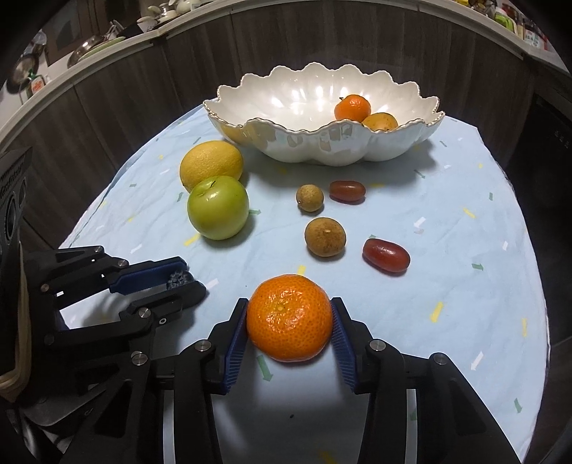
1. Is it the scalloped white bowl or the mandarin at <289, 313> that's closer to the camera?
the mandarin
2. Set the gripper width for the mandarin at <289, 313>: how wide is it (inches)?
1.6 inches
